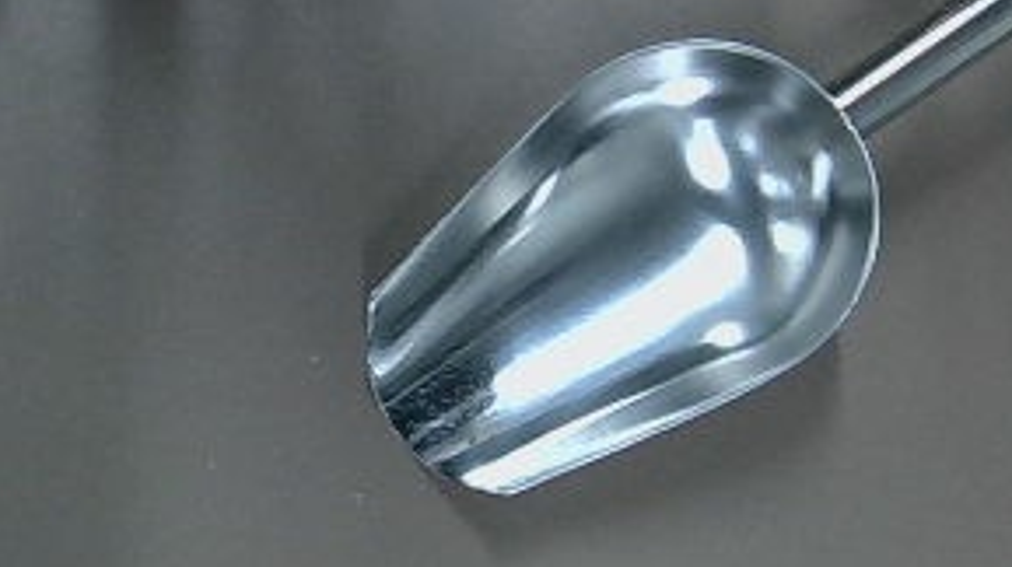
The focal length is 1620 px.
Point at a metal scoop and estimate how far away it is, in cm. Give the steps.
Position in the image: (674, 236)
Edges: (696, 43), (838, 328)
Span in pixels = sqrt((838 - 696)^2 + (328 - 43)^2) = 318 px
Physical span: about 8.8 cm
Depth = focal length * physical span / span in pixels = 1620 * 8.8 / 318 = 44.8 cm
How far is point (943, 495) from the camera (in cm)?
46.8
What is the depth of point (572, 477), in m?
0.471
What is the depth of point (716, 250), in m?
0.458
